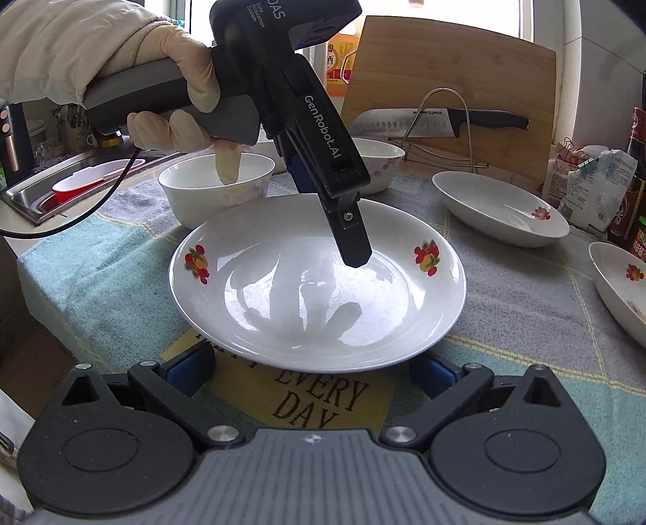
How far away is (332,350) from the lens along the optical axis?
142mm

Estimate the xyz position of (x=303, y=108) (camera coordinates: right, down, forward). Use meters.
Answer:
(-0.004, -0.078, 0.124)

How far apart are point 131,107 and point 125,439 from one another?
184 millimetres

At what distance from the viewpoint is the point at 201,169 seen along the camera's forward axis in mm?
291

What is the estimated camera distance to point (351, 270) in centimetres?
19.2

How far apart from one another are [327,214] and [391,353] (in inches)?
3.20

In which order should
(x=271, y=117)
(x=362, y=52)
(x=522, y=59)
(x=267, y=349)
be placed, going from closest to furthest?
1. (x=267, y=349)
2. (x=271, y=117)
3. (x=522, y=59)
4. (x=362, y=52)

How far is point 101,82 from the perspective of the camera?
0.131m

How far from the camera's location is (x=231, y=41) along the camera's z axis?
5.23 inches

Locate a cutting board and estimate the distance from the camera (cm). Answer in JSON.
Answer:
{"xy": [448, 81], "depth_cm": 37.4}

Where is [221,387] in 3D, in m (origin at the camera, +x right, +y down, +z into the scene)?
(-0.045, 0.056, 0.137)

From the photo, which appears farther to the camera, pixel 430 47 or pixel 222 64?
pixel 430 47

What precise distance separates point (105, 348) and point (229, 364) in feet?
0.275

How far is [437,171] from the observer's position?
1.525 feet

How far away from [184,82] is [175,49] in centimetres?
2.4

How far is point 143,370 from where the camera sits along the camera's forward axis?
7.9cm

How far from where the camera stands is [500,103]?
342 millimetres

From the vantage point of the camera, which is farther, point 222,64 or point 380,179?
point 380,179

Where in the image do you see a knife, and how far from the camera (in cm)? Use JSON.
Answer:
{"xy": [435, 120], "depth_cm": 39.3}
